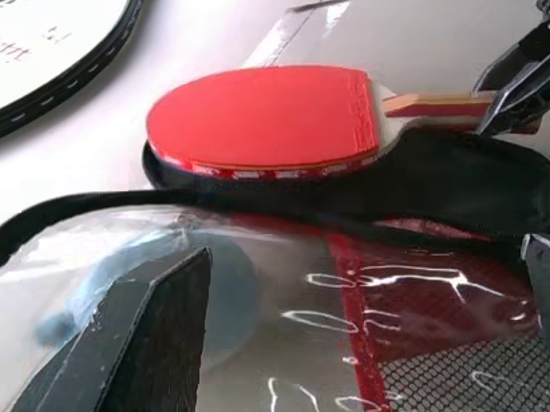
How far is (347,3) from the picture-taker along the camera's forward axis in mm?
519

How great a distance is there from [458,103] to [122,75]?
0.287 meters

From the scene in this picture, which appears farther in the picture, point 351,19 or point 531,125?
point 351,19

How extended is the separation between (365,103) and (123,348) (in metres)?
0.287

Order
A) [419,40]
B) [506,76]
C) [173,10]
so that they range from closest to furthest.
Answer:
1. [506,76]
2. [419,40]
3. [173,10]

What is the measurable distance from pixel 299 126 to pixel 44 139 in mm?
205

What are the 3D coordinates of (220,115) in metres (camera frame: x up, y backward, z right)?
(0.055, -0.334, -0.033)

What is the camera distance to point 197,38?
0.500 m

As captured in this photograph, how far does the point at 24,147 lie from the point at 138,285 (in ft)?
1.208

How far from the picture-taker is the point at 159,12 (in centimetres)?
54.3

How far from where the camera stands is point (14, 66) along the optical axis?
0.478 meters

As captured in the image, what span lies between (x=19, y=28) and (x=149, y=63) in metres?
0.149

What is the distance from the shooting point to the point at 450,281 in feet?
0.847

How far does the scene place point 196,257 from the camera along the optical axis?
9.7 cm

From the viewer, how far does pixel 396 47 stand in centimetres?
45.1

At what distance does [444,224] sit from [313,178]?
75mm

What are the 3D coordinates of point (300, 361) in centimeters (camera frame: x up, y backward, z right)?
(-7.6, -25.3, 1.2)

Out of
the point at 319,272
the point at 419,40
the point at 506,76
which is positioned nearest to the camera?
the point at 319,272

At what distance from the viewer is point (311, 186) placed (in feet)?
0.988

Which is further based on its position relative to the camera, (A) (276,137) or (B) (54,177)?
(B) (54,177)

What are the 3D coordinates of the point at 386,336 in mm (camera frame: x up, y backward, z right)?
(-62, -244, 52)

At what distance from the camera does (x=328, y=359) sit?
0.252 metres
